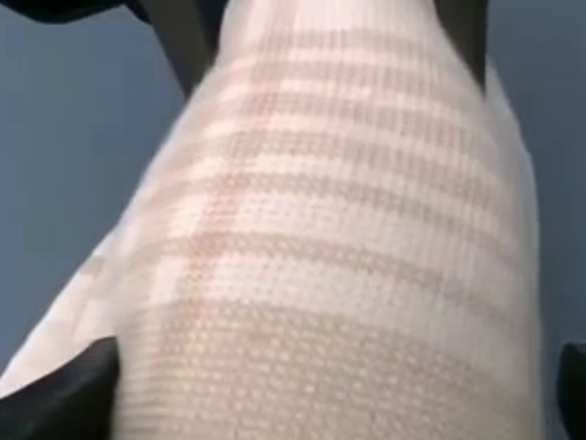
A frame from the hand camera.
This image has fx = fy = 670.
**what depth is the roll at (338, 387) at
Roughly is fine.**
about 0.08 m

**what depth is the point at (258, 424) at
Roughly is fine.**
about 0.08 m

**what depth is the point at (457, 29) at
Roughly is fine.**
about 0.13 m

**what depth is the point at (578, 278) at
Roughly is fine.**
about 0.16 m

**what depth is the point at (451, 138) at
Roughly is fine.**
about 0.11 m

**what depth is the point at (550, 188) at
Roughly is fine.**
about 0.18 m

